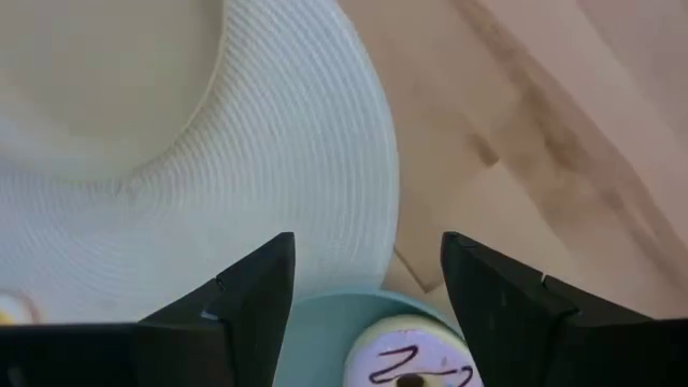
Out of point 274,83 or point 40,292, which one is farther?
point 40,292

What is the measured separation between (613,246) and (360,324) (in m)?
0.166

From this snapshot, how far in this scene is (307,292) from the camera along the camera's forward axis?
235 millimetres

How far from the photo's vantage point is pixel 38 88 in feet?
0.767

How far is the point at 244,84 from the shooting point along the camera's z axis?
22.4cm

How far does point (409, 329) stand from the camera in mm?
205

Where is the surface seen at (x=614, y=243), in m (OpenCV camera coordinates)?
(0.169, 0.031, 0.217)

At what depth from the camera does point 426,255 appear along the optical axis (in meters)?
0.228

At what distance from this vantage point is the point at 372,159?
0.730 ft

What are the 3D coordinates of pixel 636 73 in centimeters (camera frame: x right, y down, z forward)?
(17.4, -7.1, 20.5)

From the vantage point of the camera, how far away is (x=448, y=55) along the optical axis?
0.701ft

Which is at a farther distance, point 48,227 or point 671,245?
point 48,227

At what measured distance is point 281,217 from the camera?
0.232 metres

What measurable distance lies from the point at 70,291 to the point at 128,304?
0.045 metres

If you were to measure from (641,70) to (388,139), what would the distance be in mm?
153

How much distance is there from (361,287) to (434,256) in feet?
0.172
